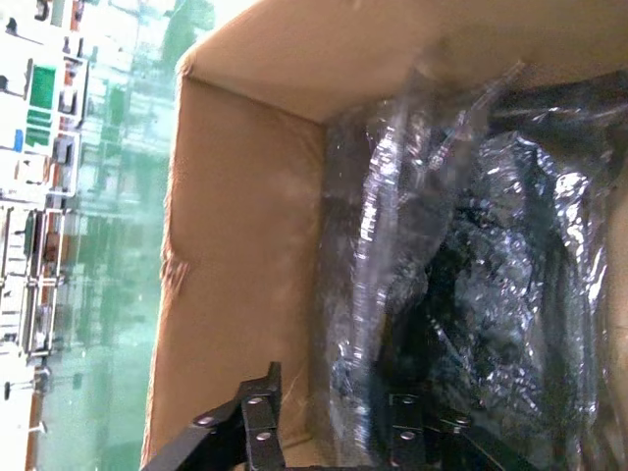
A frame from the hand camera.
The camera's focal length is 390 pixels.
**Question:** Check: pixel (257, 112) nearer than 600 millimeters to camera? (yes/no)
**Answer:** yes

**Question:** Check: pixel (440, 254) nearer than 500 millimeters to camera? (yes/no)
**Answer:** yes

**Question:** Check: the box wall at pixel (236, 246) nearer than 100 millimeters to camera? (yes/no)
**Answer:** no

